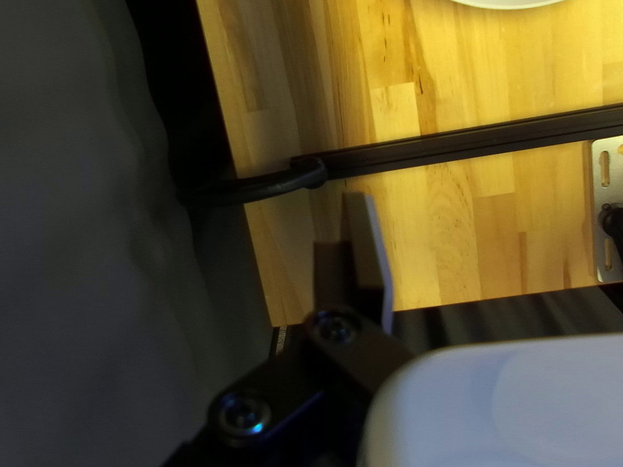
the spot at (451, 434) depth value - 70 mm.
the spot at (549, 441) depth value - 68 mm.
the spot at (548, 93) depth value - 464 mm.
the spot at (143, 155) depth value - 552 mm.
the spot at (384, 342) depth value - 101 mm.
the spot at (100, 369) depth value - 440 mm.
